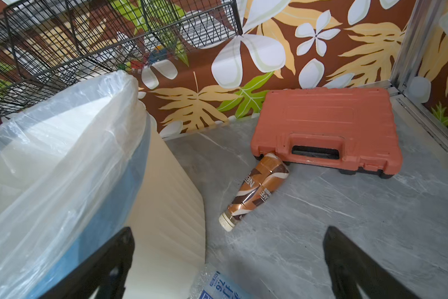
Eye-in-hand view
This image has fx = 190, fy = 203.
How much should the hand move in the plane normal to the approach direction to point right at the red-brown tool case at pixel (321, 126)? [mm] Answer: 200 millimetres to the right and 84 millimetres down
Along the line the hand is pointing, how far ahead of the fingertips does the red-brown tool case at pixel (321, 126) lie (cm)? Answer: 28.9 centimetres
